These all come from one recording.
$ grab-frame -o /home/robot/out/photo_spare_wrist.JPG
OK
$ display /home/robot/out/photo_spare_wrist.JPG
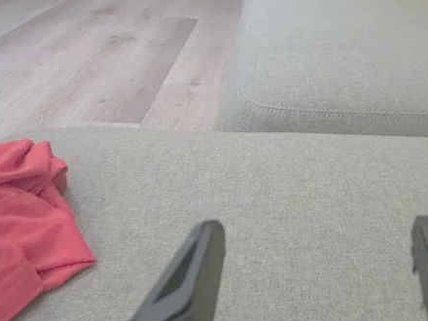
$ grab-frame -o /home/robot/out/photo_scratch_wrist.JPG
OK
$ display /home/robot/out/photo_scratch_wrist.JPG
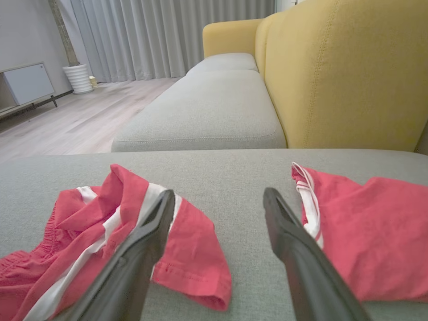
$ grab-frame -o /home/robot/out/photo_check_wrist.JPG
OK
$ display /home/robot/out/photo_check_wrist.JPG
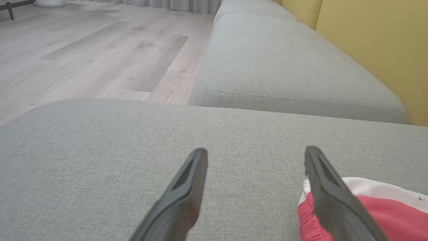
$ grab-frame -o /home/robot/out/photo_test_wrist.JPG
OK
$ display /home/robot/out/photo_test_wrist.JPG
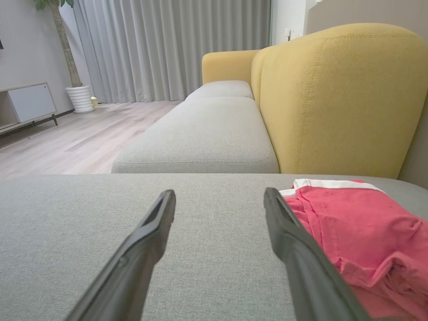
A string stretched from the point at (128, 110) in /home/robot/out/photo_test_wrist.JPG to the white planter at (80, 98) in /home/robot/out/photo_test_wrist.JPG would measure 717 millimeters.
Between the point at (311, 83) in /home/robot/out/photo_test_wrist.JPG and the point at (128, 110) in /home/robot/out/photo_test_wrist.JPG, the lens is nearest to the point at (311, 83) in /home/robot/out/photo_test_wrist.JPG.
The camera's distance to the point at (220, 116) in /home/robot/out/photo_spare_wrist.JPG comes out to 734 millimeters.
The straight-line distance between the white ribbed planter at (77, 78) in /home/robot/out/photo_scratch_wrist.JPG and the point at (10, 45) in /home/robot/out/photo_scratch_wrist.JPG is 798 millimeters.
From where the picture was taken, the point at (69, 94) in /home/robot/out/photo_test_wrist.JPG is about 3230 millimeters away.
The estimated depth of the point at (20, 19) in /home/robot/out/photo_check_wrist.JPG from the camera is 2369 millimeters.
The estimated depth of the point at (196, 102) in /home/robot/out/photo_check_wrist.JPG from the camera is 608 millimeters.
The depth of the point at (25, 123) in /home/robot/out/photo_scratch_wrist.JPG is 2196 millimeters.
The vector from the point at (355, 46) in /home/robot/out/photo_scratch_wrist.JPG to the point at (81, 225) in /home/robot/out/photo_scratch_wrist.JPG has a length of 571 millimeters.
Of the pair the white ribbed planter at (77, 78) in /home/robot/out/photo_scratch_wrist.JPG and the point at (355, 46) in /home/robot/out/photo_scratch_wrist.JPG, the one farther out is the white ribbed planter at (77, 78) in /home/robot/out/photo_scratch_wrist.JPG.
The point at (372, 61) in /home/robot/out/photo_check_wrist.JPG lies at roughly 804 millimeters from the camera.
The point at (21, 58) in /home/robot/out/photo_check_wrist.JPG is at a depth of 1571 millimeters.
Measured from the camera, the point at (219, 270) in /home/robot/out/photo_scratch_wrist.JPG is 201 millimeters away.
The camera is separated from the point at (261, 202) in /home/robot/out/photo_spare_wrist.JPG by 356 millimeters.
